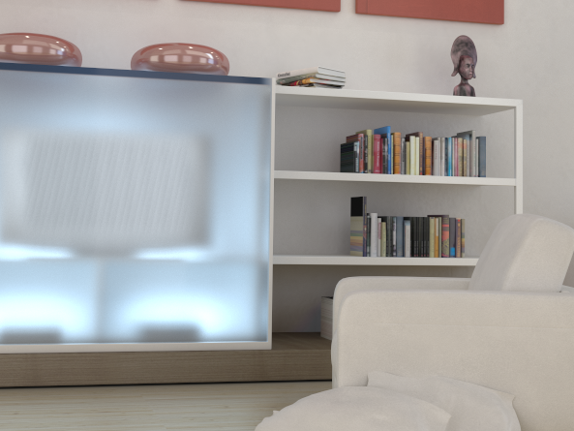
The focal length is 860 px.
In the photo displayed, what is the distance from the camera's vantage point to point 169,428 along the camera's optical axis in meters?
3.35

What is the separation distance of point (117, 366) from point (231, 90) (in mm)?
1492

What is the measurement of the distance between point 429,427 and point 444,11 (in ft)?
10.9

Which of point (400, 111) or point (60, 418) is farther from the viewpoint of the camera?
point (400, 111)

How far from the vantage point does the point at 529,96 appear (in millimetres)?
5684

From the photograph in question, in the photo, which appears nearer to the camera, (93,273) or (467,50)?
(93,273)

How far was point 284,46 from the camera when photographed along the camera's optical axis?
17.0ft

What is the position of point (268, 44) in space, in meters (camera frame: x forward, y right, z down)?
(5.14, -0.11, -1.03)

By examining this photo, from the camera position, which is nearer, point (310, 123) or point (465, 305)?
point (465, 305)

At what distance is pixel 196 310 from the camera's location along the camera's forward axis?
4.30 m

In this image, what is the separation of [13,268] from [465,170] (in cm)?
262

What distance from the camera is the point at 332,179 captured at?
15.6ft

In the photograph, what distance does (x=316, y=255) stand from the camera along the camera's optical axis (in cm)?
497

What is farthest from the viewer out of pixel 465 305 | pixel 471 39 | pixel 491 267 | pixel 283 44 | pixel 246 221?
pixel 471 39

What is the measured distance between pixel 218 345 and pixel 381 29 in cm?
228

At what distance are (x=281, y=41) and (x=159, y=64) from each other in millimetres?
1042

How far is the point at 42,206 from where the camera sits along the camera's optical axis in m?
4.07

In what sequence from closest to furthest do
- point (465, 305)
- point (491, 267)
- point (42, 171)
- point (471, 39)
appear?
1. point (465, 305)
2. point (491, 267)
3. point (42, 171)
4. point (471, 39)

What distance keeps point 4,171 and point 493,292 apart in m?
2.32

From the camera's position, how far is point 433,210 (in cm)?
546

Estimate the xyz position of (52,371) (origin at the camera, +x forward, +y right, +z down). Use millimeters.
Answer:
(4053, -1118, 746)

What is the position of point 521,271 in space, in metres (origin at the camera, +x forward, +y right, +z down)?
(3.17, 0.83, 0.20)

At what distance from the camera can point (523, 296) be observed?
3.04m
